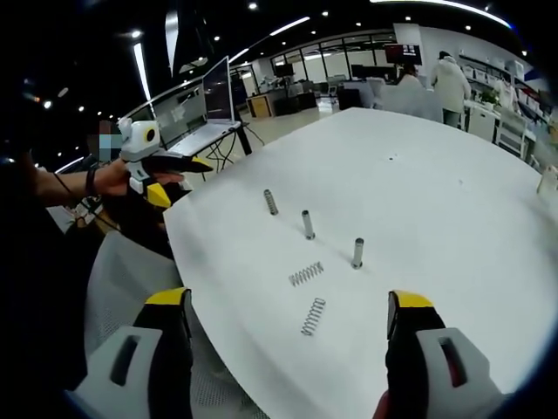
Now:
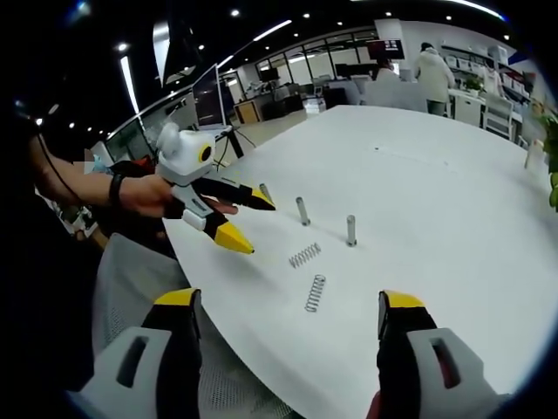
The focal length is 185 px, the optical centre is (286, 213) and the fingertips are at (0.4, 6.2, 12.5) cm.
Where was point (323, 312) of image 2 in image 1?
[321, 336]
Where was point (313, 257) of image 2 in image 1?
[314, 277]
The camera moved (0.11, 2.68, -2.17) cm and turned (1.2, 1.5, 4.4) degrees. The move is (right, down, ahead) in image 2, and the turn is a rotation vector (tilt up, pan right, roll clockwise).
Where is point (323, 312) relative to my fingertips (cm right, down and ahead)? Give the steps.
Same point in image 1: (321, 336)
Lens distortion: too large to triangulate
Depth by eye ≈ 21.4 cm
Right of the camera ≈ 4.9 cm
Down from the camera ≈ 13.0 cm
Offset = (right, down, depth) − fingertips = (4.9, 13.0, 21.4) − (0.4, 6.2, 12.5) = (4.5, 6.8, 8.9) cm
Would the fingertips close on that exact spot? no
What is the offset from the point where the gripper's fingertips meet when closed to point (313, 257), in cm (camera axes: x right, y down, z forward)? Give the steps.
Same point in image 1: (314, 277)
Lens distortion: small
Without the rotation = (314, 277) rotated by (-1.2, -1.5, -4.4) degrees = (314, 279)
Shift in y = 279 − 257 = 22 px
Pixels from centre = 279 − 213 = 66 px
Depth = (focal length × move down − pixels from centre × move ahead) ÷ shift = (185 × 2.68 − 66 × (-2.17)) ÷ 22 = (495.8 − (-143.22)) ÷ 22 = 639.02 ÷ 22 = 29.0 cm
Right of the camera ≈ 4.4 cm
Down from the camera ≈ 7.1 cm
Offset = (right, down, depth) − fingertips = (4.4, 7.1, 29.0) − (0.4, 6.2, 12.5) = (4.0, 0.9, 16.5) cm
Would the fingertips close on that exact spot? no
